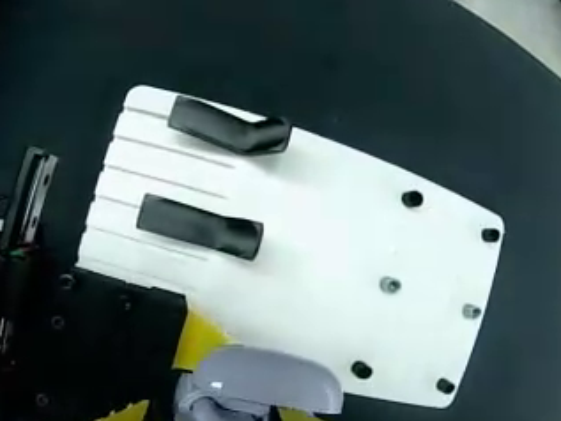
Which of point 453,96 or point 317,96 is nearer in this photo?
point 317,96

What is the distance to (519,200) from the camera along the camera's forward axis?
0.287m

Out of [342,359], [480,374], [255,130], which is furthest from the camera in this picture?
[480,374]

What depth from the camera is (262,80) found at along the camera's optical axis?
0.815 ft

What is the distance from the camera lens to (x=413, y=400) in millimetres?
246

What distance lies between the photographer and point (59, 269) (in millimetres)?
102

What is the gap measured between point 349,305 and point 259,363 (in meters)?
0.151

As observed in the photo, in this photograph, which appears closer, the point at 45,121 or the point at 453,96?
the point at 45,121

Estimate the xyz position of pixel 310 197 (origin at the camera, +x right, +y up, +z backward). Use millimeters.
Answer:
(19, 9, -239)

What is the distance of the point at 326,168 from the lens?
24.2cm

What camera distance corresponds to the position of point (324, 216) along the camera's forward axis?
9.45 inches

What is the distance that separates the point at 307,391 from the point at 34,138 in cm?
23.6

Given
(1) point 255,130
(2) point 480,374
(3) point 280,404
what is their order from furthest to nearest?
(2) point 480,374 > (1) point 255,130 > (3) point 280,404

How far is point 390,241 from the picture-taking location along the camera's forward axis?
24.8cm

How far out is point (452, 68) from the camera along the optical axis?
28.3 centimetres

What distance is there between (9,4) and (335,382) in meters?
0.348

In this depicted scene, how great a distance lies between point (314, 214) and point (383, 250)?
5.4 centimetres

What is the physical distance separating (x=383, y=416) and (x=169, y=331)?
8.68 inches

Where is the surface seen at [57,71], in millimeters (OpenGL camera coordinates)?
(-153, 107, -222)

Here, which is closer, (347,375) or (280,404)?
(280,404)

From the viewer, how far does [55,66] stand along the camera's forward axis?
0.727ft

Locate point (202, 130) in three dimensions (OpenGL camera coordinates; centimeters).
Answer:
(-4.3, 4.7, -20.7)

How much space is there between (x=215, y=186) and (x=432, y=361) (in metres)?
0.203
